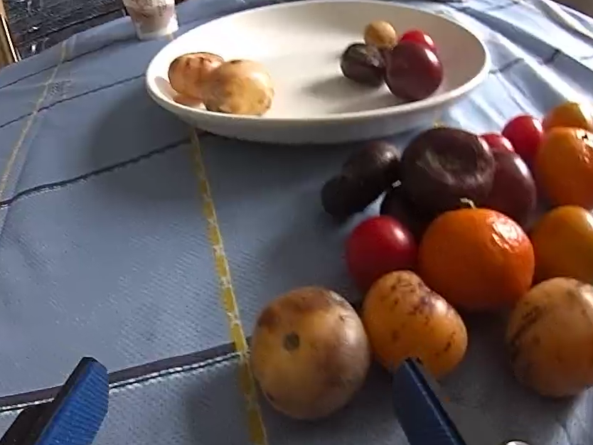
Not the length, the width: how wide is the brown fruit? roughly 3.9 cm
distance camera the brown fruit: It's 13.3 cm away.
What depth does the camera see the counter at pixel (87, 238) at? Approximately 23.8 cm.
